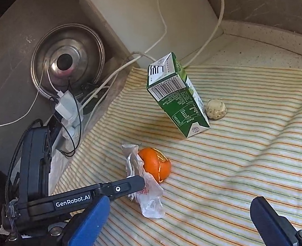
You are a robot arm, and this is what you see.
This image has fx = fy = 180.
Give the 3D distance separating the cloth near (290, 146) and the wrapper near (146, 189).
=> 18.2 centimeters.
Camera-to-cloth near (290, 146) range?
=> 15.1 centimeters.
Verify: the small pale ball near (216, 109) has smaller depth from the camera than the wrapper near (146, 189).
=> No.
Determine whether pixel (181, 196) is positioned farther from the camera than pixel (60, 235).
=> Yes.
What distance is pixel (118, 2) from the camera at?
=> 34.8 centimeters.
Taking 35 centimeters as the threshold, is the carton near (177, 95) beyond it from the camera?
=> No.
